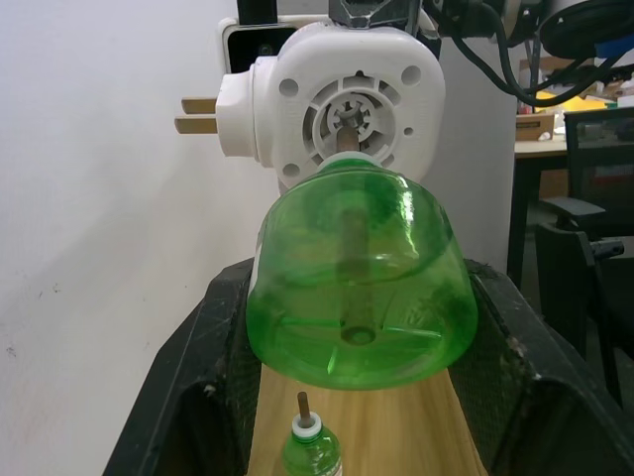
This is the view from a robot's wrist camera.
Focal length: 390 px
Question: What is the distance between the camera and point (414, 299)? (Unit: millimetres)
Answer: 63 millimetres

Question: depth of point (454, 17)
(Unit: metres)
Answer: 0.272 metres

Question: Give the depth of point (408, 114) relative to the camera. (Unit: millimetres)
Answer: 122 millimetres

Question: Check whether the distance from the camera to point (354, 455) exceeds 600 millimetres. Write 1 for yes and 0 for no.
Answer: 0

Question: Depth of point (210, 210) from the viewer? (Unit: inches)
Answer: 14.9 inches

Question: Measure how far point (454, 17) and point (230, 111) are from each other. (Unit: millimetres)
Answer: 226 millimetres

